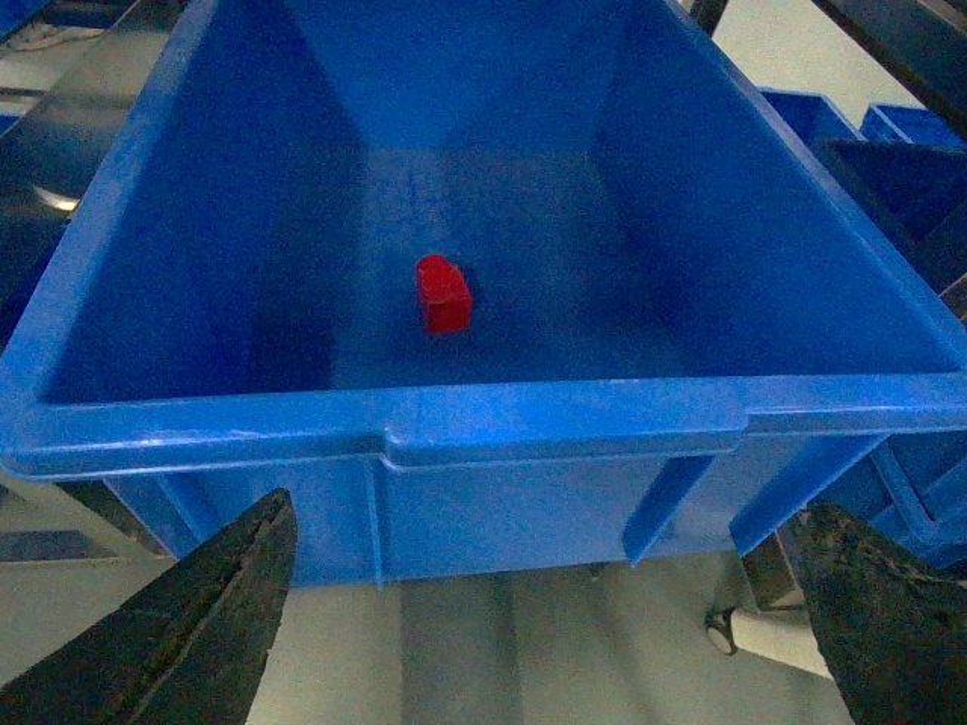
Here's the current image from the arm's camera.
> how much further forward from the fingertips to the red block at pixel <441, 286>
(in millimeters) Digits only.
328
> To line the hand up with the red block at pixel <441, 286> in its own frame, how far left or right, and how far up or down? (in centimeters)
left 4.8, down 8.9
